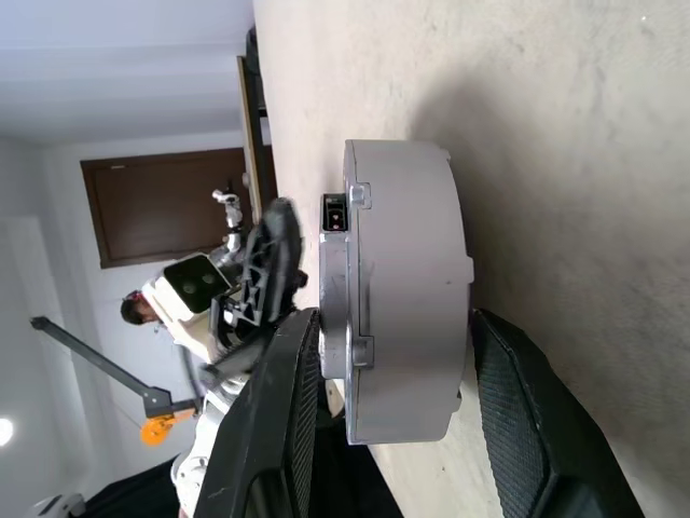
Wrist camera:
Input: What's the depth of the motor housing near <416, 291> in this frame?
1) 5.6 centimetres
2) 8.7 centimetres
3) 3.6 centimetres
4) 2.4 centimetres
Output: 2
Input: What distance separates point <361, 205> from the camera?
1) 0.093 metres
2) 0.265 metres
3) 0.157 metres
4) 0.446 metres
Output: 1
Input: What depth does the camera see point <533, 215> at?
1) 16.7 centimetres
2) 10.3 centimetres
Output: 2
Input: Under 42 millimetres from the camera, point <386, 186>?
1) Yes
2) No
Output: 2
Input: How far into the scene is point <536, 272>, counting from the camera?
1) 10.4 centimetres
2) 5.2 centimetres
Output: 1
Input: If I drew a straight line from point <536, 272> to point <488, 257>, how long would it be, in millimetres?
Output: 18 millimetres
